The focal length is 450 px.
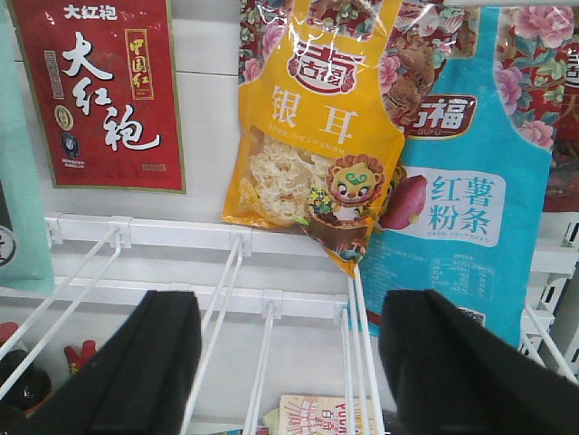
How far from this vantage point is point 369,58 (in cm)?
38.7

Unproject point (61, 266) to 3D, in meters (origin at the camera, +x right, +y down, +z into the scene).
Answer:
(-0.303, 0.079, 0.603)

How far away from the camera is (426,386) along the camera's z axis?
0.083 metres

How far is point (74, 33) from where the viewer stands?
0.421 m

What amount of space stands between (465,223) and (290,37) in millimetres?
238

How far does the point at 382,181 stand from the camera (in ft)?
1.426

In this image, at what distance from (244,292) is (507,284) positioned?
0.314 metres

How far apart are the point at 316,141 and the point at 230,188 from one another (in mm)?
147

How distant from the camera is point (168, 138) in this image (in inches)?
18.35

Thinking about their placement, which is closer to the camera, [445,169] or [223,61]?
[445,169]

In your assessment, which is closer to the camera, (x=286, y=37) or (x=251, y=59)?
(x=286, y=37)

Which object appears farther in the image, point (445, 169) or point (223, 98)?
point (223, 98)

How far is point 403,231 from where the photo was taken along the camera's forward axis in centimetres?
45.0

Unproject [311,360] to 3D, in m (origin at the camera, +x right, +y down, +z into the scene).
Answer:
(0.033, 0.224, 0.662)

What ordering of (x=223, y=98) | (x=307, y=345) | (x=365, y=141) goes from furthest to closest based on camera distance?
(x=307, y=345), (x=223, y=98), (x=365, y=141)

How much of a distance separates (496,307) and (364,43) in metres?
0.278

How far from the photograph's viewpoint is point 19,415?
0.571 meters

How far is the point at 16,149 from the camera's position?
0.239 m

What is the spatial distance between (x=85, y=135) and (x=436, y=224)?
1.199 ft

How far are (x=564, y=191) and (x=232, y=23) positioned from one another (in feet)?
1.250

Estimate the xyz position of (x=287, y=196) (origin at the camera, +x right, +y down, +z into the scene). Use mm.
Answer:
(-2, -12, 468)

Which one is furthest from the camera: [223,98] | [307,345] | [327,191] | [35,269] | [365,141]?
[307,345]

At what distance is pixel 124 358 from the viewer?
0.087 m
